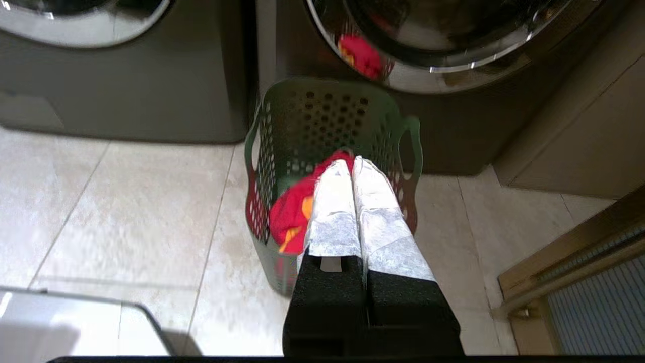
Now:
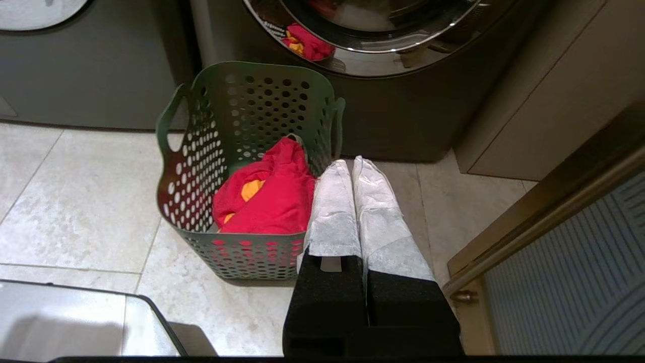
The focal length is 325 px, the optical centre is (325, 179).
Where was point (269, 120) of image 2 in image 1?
[323, 134]
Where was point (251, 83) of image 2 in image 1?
[311, 99]
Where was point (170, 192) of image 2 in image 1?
[250, 211]
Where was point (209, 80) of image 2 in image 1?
[273, 97]
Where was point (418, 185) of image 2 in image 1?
[461, 198]
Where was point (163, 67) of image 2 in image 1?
[219, 82]
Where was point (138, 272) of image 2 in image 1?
[196, 287]
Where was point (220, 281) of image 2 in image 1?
[277, 296]
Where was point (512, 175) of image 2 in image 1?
[552, 188]
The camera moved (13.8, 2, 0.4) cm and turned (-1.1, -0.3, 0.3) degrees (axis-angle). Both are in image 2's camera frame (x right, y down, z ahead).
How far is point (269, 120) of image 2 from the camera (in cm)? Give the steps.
Same point in image 1: (323, 134)
Lens distortion: small
Corrected for the turn = (323, 134) rotated by (1.1, 0.3, -0.3) degrees = (324, 128)
Shift in x = 324 − 269 = 55 px
Pixels from centre = 324 − 325 = -1 px
Depth = (focal length × move right − pixels from centre × move ahead) ÷ shift = (325 × 13.8 − (-1) × 0.4) ÷ 55 = (4485 − (-0.4)) ÷ 55 = 4485.4 ÷ 55 = 81.6 cm
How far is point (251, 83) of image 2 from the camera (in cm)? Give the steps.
Same point in image 1: (311, 99)
Lens distortion: small
Corrected for the turn = (311, 99) rotated by (1.1, 0.3, -0.3) degrees = (312, 92)
Shift in x = 312 − 251 = 61 px
Pixels from centre = 312 − 325 = -13 px
Depth = (focal length × move right − pixels from centre × move ahead) ÷ shift = (325 × 13.8 − (-13) × 0.4) ÷ 61 = (4485 − (-5.2)) ÷ 61 = 4490.2 ÷ 61 = 73.6 cm
